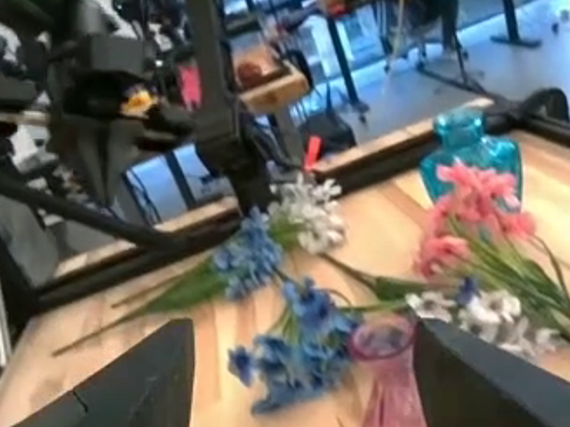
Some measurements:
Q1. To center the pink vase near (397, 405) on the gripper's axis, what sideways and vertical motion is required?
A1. Right: 61 mm; down: 129 mm.

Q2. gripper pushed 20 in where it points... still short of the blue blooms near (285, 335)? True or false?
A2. False.

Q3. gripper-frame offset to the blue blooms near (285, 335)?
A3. Right: 8 mm; down: 186 mm; forward: 338 mm.

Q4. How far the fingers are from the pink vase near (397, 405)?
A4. 214 mm.

